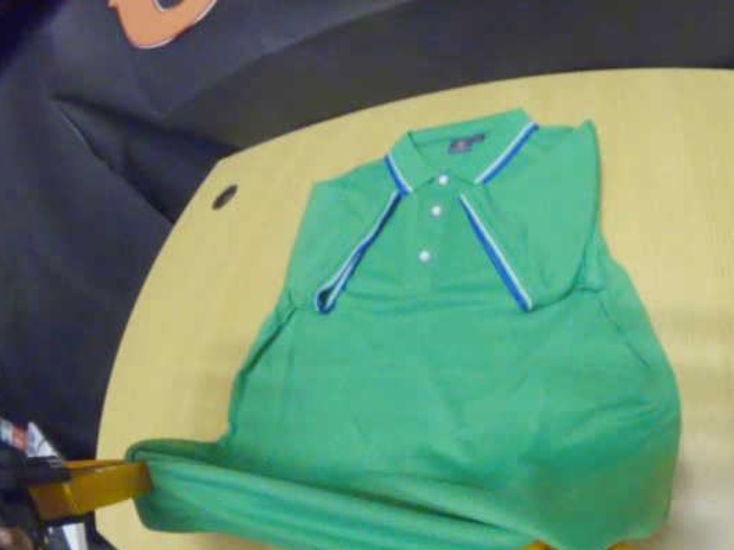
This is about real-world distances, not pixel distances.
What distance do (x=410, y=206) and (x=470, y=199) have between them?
0.068 metres

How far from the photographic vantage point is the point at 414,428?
30.6 cm

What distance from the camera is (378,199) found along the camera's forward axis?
0.495 meters

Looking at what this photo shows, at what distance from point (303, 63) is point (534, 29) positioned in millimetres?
339

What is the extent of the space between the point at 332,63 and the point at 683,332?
0.626 meters

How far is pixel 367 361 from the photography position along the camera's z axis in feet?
1.192

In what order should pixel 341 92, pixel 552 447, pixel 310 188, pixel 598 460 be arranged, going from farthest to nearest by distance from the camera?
pixel 341 92 > pixel 310 188 > pixel 552 447 > pixel 598 460

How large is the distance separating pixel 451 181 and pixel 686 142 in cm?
24.6

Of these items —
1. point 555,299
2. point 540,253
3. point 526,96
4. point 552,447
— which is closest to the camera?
point 552,447

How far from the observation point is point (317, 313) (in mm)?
430

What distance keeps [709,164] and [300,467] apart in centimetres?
47.6

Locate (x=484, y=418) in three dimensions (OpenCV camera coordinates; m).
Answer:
(0.076, 0.111, 0.282)

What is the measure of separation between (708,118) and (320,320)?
0.467 m

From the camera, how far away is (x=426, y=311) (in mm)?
361

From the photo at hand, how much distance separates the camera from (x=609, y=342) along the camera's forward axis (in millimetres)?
264

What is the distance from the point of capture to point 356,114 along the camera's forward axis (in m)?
0.695

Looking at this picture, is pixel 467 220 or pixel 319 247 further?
pixel 319 247

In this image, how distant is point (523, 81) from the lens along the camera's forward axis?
21.59 inches

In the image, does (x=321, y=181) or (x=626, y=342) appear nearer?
(x=626, y=342)

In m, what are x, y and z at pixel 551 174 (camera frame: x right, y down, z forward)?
(0.164, -0.113, 0.389)

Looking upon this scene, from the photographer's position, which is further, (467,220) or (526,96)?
(526,96)

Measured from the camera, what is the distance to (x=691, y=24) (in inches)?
14.46

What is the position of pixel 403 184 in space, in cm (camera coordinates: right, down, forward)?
(3.4, -11.2, 48.7)
